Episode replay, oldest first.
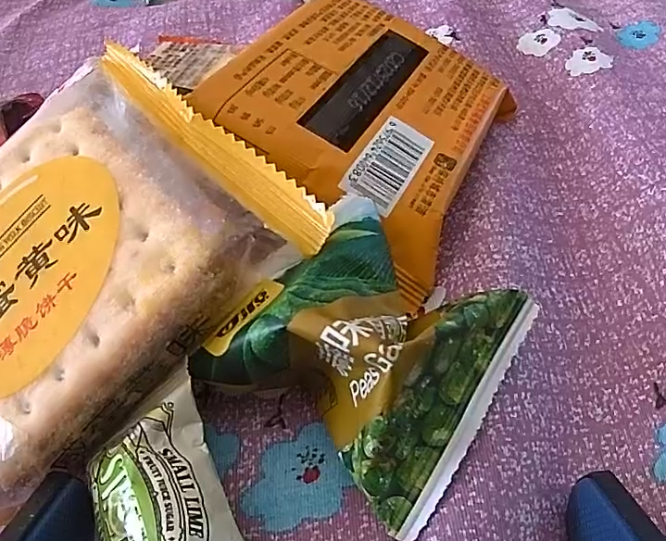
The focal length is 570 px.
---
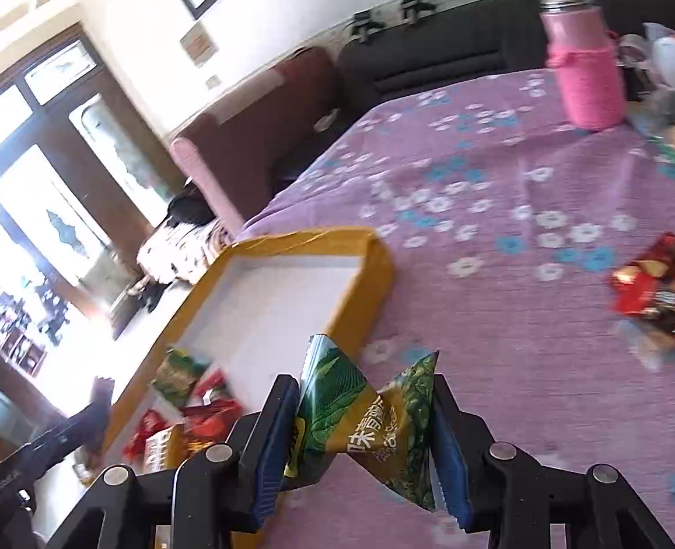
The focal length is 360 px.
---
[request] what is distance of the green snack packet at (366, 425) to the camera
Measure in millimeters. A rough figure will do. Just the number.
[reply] 92
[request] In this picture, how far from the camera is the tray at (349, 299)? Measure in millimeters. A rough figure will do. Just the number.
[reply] 262
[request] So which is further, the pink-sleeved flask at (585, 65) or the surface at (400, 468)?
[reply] pink-sleeved flask at (585, 65)
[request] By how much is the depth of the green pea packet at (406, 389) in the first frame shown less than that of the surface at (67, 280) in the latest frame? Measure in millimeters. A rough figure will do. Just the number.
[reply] 2360
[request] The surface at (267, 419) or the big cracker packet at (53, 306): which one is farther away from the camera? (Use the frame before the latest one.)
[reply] surface at (267, 419)
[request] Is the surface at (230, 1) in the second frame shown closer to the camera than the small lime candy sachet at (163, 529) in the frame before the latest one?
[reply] No.
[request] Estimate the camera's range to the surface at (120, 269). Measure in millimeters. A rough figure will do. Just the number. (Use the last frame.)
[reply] 2864
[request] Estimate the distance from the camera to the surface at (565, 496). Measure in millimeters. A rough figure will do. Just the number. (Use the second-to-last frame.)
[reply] 104
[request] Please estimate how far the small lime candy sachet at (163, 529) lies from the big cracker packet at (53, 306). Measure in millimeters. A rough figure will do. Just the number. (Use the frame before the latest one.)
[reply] 44
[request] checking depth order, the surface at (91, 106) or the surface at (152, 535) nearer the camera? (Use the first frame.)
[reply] surface at (152, 535)
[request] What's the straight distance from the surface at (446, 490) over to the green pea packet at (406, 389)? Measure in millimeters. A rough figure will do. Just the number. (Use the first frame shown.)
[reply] 24
